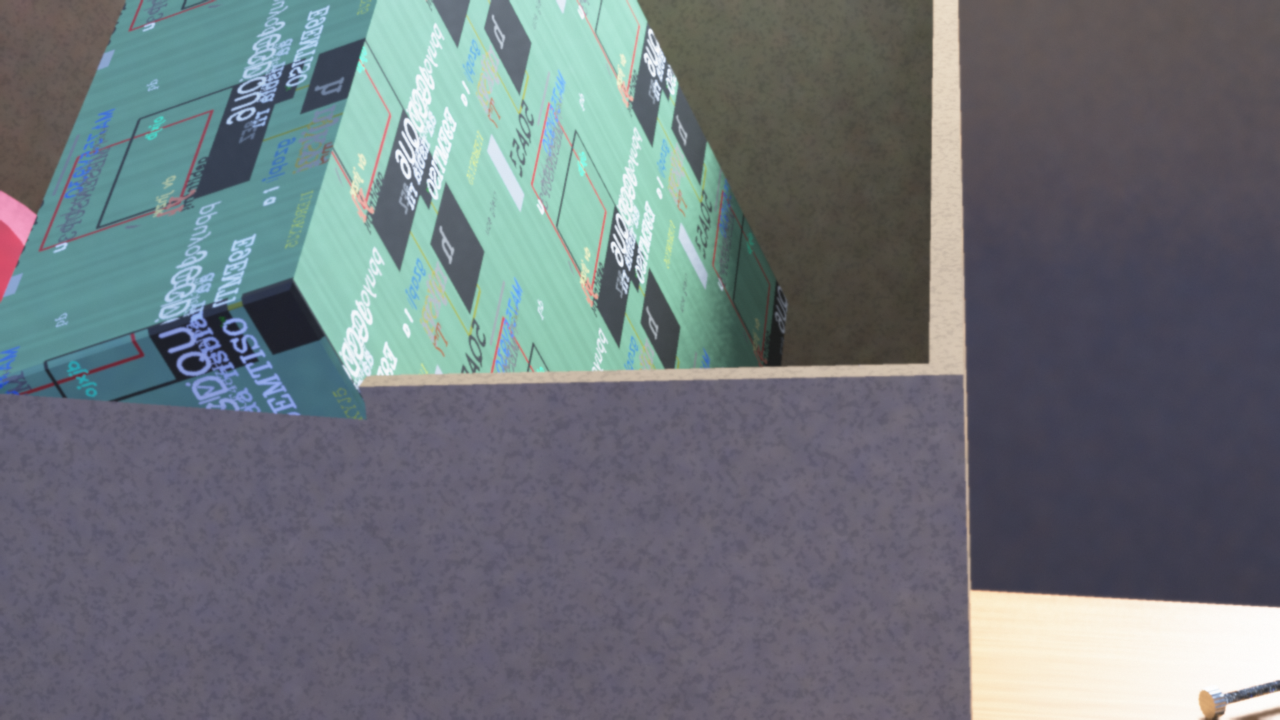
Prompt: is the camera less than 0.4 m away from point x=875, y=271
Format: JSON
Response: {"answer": false}

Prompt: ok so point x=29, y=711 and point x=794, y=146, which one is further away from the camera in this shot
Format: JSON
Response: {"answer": "point x=794, y=146"}

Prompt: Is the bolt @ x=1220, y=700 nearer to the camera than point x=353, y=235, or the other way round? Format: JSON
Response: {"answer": "point x=353, y=235"}

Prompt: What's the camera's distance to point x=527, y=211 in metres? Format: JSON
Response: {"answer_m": 0.629}

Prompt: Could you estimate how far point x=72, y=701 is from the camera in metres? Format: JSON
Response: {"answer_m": 0.556}

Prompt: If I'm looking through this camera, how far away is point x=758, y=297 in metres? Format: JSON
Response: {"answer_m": 0.752}

